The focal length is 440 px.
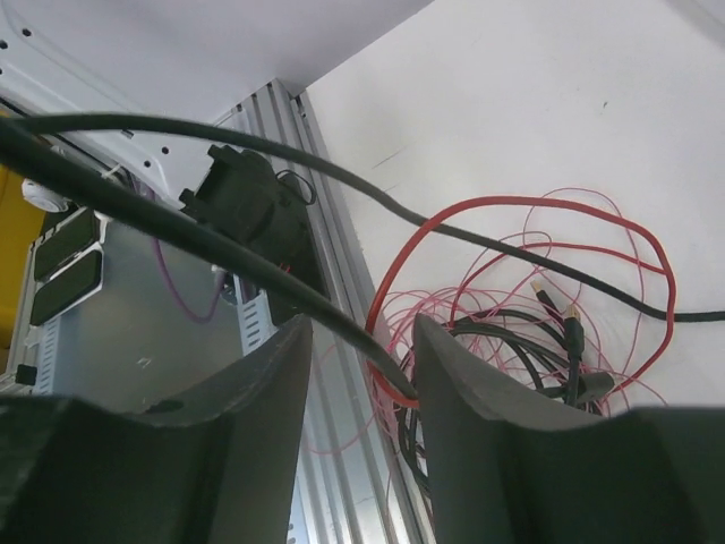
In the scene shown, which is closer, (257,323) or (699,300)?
(699,300)

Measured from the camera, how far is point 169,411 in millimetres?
70

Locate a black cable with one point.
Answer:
(272, 275)

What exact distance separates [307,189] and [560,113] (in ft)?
0.94

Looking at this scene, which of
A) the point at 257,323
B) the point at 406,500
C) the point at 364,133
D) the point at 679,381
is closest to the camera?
the point at 679,381

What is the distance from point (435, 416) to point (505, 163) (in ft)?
1.23

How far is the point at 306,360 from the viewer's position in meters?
0.14

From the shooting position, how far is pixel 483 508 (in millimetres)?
67

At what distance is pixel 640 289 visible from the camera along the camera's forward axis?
334mm

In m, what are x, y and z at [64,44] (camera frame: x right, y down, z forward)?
(-0.382, -0.296, 0.557)

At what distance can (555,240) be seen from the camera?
1.246 feet

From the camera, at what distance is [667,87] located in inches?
15.22

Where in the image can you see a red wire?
[428, 228]

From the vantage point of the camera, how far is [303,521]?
0.38 metres

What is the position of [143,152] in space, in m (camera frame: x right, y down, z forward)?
(-0.185, -0.105, 0.368)

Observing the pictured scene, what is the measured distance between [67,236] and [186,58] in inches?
14.74

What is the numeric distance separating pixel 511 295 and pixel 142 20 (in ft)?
1.86

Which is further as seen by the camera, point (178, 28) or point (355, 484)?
point (178, 28)

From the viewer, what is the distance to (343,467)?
0.38 meters
